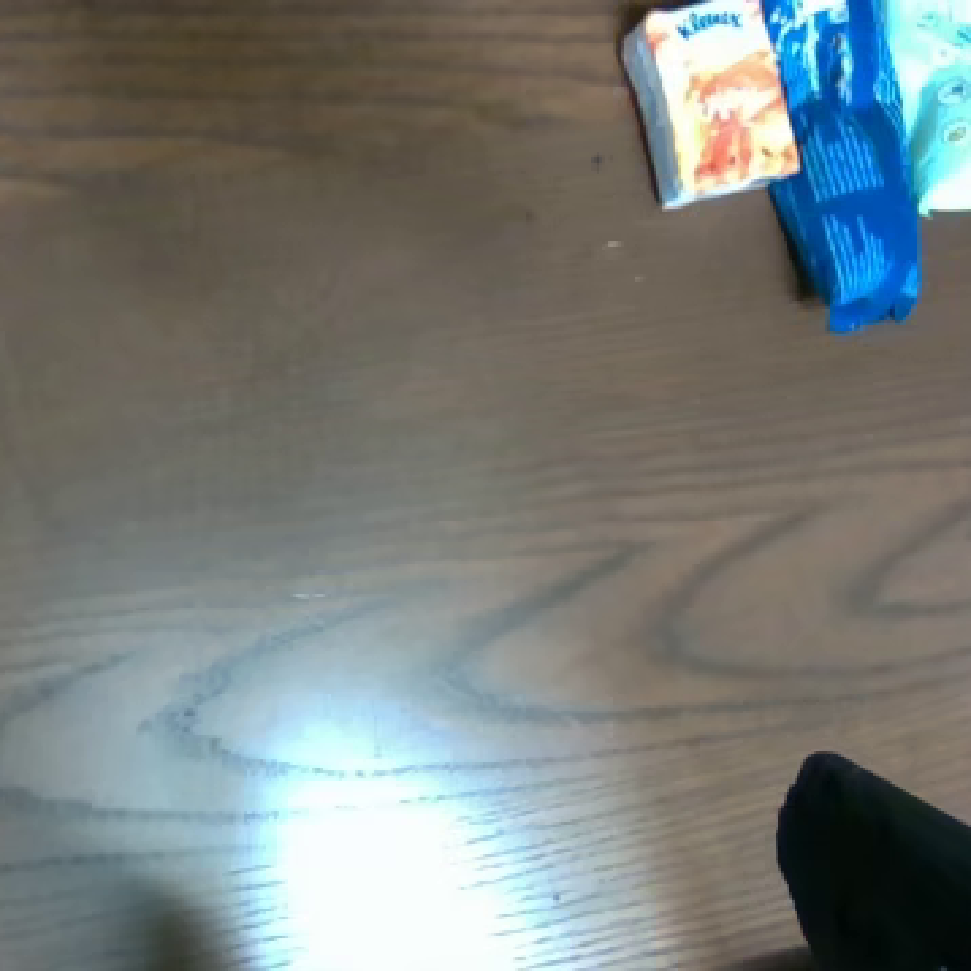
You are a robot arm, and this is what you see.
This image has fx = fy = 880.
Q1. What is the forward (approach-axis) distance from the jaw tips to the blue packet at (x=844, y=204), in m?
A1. 0.310 metres.

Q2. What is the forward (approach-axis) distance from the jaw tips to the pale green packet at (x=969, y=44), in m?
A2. 0.349 metres.

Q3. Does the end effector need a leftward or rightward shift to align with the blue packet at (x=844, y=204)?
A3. Right.

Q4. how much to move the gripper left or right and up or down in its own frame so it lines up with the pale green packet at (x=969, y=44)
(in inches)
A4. Right: 10.3 inches, up: 3.1 inches.

